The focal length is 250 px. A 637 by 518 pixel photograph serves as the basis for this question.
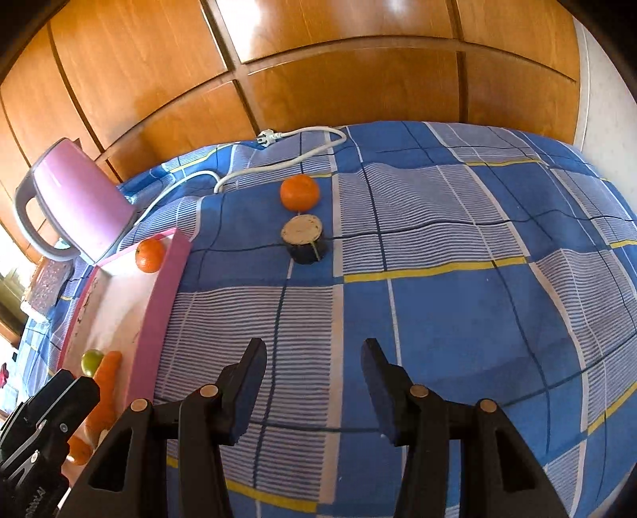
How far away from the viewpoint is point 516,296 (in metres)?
0.132

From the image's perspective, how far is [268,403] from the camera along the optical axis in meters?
0.135

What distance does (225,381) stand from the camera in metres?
0.080

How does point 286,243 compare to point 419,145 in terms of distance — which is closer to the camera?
point 286,243

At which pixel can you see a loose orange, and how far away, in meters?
[299,192], 0.227 meters

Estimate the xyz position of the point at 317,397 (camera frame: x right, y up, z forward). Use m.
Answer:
(0.003, -0.070, 0.131)

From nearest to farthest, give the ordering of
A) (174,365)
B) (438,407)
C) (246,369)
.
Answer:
(438,407), (246,369), (174,365)

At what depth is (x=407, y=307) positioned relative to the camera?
6.03 inches

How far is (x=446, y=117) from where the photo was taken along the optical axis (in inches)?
12.79

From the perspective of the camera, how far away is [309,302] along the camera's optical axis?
0.577ft

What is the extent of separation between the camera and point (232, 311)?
186mm

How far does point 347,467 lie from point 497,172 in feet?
1.074

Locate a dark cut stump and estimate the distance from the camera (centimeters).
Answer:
(305, 238), 18.6 centimeters

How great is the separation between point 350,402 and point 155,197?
0.491 metres

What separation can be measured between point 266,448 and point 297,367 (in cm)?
5.6

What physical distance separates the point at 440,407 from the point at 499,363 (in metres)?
0.086

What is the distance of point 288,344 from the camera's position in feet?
0.518

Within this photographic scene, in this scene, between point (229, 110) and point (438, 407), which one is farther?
point (229, 110)

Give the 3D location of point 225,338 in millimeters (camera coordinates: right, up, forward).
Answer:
(-65, -45, 171)
